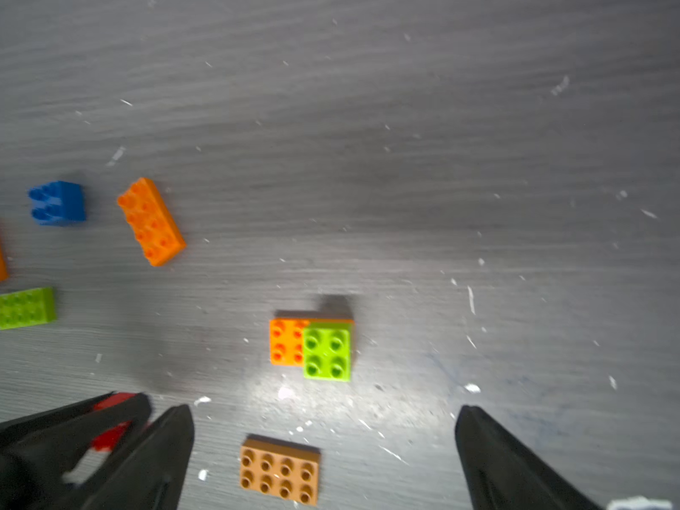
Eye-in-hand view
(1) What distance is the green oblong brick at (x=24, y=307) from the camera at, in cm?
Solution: Estimated at 26.6 centimetres.
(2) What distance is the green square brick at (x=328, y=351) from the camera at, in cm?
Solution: Estimated at 18.6 centimetres.
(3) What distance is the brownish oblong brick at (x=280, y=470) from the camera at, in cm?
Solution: Estimated at 21.5 centimetres.
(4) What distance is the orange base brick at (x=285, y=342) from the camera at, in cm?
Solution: Estimated at 21.2 centimetres.
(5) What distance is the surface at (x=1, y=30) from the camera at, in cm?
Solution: Estimated at 27.6 centimetres.
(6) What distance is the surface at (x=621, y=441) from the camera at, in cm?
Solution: Estimated at 17.9 centimetres.
